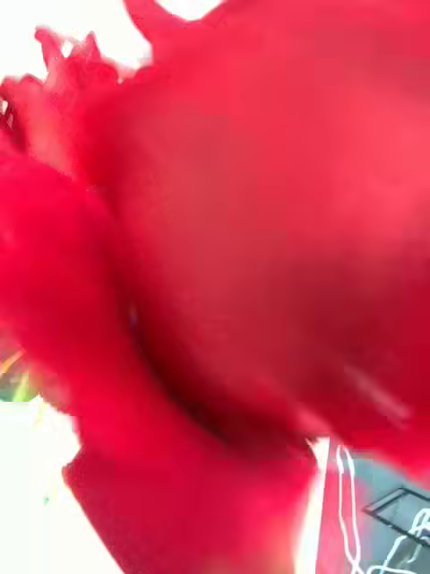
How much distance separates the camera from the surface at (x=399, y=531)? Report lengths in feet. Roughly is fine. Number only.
8
